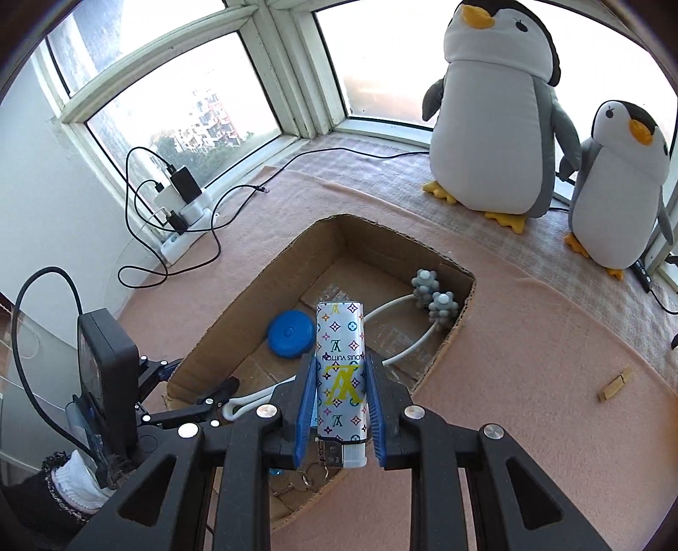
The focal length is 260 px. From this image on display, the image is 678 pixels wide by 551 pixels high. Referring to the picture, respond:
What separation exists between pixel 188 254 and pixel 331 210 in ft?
0.89

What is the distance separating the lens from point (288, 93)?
0.44 metres

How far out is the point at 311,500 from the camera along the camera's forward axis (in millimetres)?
129

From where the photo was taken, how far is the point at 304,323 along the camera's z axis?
0.848ft

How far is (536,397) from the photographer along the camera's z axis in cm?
17.4

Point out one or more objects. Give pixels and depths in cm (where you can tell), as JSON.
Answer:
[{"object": "box", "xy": [460, 314]}, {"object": "blue case", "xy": [290, 335], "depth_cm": 25.5}, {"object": "white patterned lighter", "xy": [341, 373], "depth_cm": 11.6}, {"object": "wooden clothespin", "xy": [615, 385]}]

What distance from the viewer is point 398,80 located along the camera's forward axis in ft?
1.16

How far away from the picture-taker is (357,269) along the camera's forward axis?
0.29 metres

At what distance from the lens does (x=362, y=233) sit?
26.3cm

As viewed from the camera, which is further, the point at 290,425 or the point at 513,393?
the point at 513,393

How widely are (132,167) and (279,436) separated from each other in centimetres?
52.0

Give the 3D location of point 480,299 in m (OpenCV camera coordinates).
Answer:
(0.143, 0.004, 0.241)

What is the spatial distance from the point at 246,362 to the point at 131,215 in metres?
0.36

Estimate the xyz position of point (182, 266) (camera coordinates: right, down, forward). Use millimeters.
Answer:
(-281, -51, 403)

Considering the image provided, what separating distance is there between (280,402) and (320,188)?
385mm

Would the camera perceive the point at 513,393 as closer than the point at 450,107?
Yes

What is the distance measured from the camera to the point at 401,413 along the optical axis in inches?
3.10

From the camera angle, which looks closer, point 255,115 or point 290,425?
point 290,425
